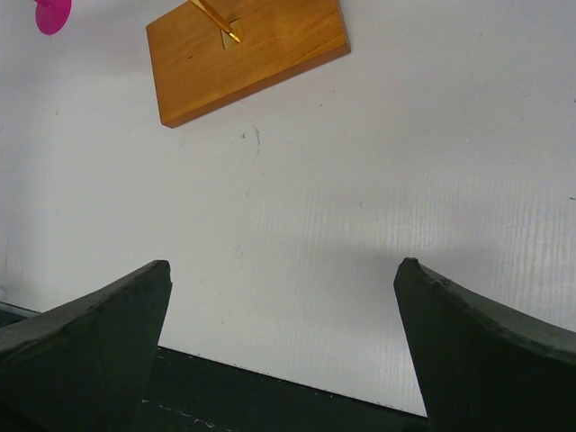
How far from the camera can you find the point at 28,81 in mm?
561

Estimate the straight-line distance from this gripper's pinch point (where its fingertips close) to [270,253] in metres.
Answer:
0.232

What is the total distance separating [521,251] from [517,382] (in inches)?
10.16

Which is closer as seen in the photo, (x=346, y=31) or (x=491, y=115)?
(x=491, y=115)

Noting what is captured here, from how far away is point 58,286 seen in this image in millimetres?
509

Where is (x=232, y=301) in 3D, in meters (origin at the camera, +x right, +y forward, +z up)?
(-0.056, 0.395, -0.087)

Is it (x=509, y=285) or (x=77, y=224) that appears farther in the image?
(x=77, y=224)

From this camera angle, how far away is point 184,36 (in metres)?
0.413

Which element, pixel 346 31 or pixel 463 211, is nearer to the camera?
pixel 463 211

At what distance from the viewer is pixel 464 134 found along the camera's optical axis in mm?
312

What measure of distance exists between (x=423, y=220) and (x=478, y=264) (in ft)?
0.175

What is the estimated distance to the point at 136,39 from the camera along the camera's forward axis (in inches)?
18.60

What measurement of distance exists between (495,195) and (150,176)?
355 mm

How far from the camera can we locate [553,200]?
285mm

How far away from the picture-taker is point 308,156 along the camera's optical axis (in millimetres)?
369

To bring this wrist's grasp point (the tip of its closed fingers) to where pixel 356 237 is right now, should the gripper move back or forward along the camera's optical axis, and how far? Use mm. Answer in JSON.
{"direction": "forward", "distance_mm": 196}

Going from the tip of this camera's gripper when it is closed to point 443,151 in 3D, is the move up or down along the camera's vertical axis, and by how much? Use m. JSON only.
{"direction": "up", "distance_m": 0.072}

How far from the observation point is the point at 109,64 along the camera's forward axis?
19.31 inches

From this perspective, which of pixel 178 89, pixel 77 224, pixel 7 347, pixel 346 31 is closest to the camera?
pixel 7 347

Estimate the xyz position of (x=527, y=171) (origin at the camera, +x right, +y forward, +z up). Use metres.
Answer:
(0.182, 0.293, 0.034)

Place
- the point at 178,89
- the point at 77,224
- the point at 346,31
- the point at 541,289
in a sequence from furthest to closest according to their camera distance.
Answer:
1. the point at 77,224
2. the point at 178,89
3. the point at 346,31
4. the point at 541,289

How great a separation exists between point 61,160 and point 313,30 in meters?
0.381

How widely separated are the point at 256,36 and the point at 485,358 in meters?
0.364

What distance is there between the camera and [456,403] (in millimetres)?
97

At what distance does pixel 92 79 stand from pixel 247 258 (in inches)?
12.86

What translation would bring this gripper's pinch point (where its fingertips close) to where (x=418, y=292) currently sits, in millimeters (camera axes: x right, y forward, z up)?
(43, -26, -5)

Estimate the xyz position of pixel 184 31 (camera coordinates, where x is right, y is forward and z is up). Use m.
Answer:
(-0.110, 0.413, 0.197)
